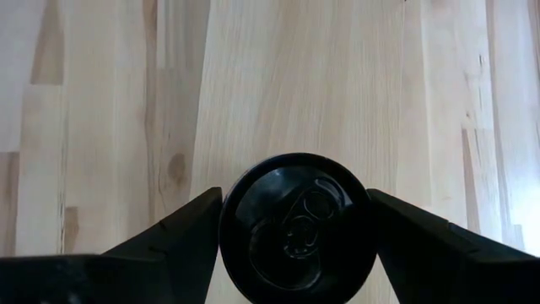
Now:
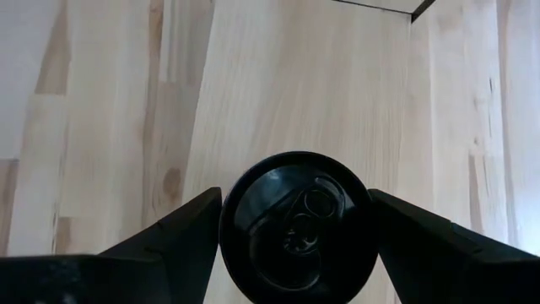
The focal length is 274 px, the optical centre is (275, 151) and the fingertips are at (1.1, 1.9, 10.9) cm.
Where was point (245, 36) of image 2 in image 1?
[243, 21]
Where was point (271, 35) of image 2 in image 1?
[269, 19]
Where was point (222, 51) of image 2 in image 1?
[221, 35]
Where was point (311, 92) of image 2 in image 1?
[311, 79]
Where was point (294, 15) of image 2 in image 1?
out of view
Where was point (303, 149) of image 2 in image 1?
[303, 145]
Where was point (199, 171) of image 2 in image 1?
[204, 164]
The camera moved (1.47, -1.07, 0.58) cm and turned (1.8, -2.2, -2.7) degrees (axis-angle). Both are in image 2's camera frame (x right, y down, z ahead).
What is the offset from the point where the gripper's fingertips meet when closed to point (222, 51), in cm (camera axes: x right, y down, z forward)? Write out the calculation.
Match in image 1: (221, 35)
Lens distortion: small
With the camera's turn undone = (221, 35) rotated by (-1.8, 2.2, 2.7) degrees = (238, 44)
Parallax in x = 238 − 222 = 16 px
Pixels from centre = 238 − 275 = -37 px
Depth = (focal length × move right − pixels from centre × move ahead) ÷ parallax = (274 × 1.47 − (-37) × 0.58) ÷ 16 = (402.78 − (-21.46)) ÷ 16 = 424.24 ÷ 16 = 26.5 cm
Right of the camera = (x − centre x) × depth ÷ focal length = (222 − 275) × 26.5 ÷ 274 = -5.1 cm
Down from the camera = (y − centre y) × depth ÷ focal length = (51 − 151) × 26.5 ÷ 274 = -9.7 cm
From the fingertips = (right, down, depth) − fingertips = (-5.1, -9.7, 26.5) − (1.1, 1.9, 10.9) = (-6.2, -11.6, 15.6) cm
Would the fingertips close on that exact spot? no
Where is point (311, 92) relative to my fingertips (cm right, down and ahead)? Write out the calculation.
Match in image 1: (311, 79)
Lens distortion: small
With the camera's turn undone = (311, 79) rotated by (-1.8, 2.2, 2.7) degrees = (325, 90)
Parallax in x = 325 − 311 = 14 px
Pixels from centre = 325 − 275 = 50 px
Depth = (focal length × move right − pixels from centre × move ahead) ÷ parallax = (274 × 1.47 − 50 × 0.58) ÷ 14 = (402.78 − 29) ÷ 14 = 373.78 ÷ 14 = 26.7 cm
Right of the camera = (x − centre x) × depth ÷ focal length = (311 − 275) × 26.7 ÷ 274 = 3.5 cm
Down from the camera = (y − centre y) × depth ÷ focal length = (92 − 151) × 26.7 ÷ 274 = -5.7 cm
From the fingertips = (right, down, depth) − fingertips = (3.5, -5.7, 26.7) − (1.1, 1.9, 10.9) = (2.4, -7.6, 15.8) cm
Would the fingertips close on that exact spot? no
